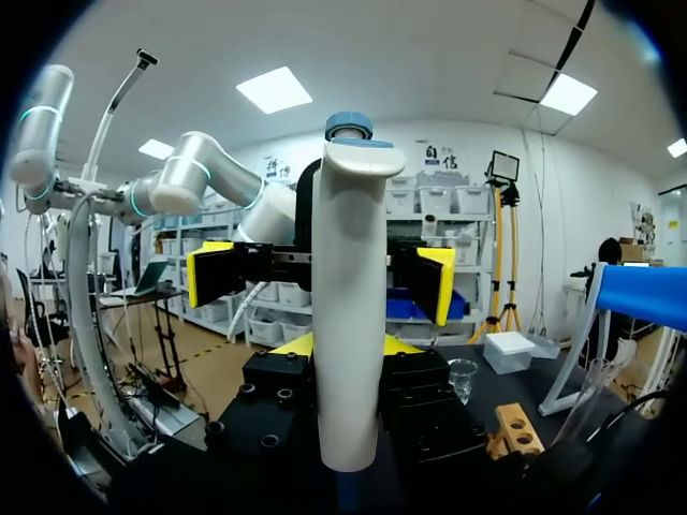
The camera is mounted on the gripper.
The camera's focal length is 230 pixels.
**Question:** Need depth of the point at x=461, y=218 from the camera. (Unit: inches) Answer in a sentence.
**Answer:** The estimated depth of the point at x=461, y=218 from the camera is 65.0 inches.

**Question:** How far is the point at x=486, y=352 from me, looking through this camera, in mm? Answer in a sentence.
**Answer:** The point at x=486, y=352 is at a depth of 482 millimeters.

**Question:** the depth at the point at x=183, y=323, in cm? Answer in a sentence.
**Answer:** From where the picture was taken, the point at x=183, y=323 is about 249.6 centimeters away.

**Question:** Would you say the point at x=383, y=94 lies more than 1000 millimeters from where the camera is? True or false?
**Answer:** true

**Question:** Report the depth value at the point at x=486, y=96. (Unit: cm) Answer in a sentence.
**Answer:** The point at x=486, y=96 appears at a camera distance of 156.6 centimeters.

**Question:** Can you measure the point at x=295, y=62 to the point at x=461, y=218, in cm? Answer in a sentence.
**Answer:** The point at x=295, y=62 and the point at x=461, y=218 sit about 192.9 centimeters from each other.

